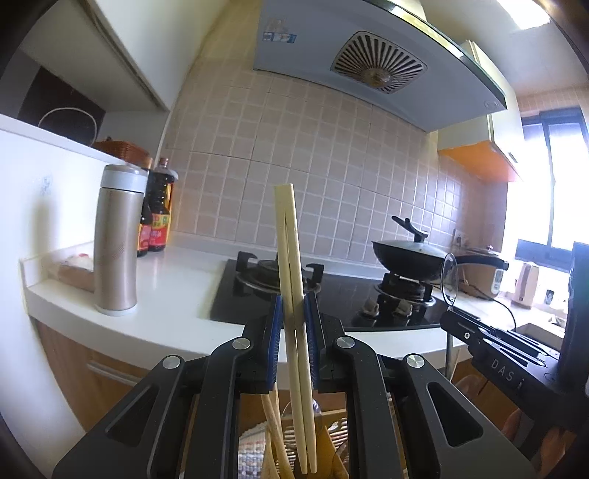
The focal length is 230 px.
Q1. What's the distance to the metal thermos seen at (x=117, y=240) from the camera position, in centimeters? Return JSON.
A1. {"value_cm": 22.6}

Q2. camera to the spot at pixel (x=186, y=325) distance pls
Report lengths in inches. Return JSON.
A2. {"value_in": 10.9}

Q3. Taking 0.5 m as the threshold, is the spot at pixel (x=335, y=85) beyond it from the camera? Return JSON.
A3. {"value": true}

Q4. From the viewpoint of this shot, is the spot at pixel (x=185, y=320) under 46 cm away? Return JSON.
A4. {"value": true}

